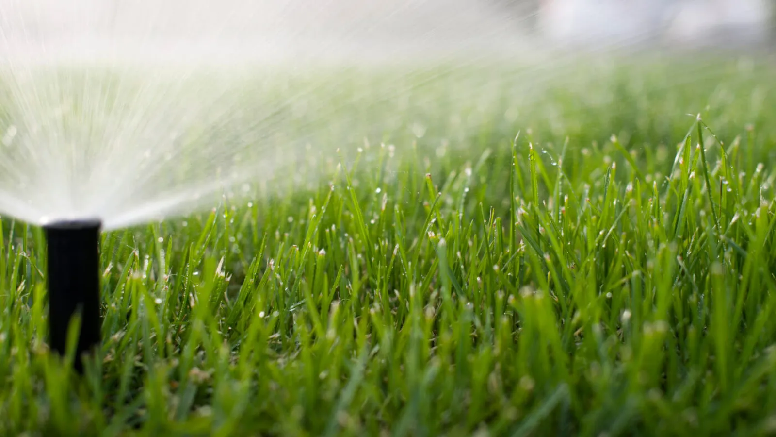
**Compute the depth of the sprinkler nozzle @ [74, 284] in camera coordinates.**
About 40.1 centimeters

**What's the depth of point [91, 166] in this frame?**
About 47.3 centimeters

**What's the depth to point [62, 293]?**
About 40.2 centimeters

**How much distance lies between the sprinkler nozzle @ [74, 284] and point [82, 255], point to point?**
About 1.2 centimeters

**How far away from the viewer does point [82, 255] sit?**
About 39.8 centimeters

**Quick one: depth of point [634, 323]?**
About 42.6 centimeters

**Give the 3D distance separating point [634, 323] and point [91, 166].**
About 25.1 centimeters

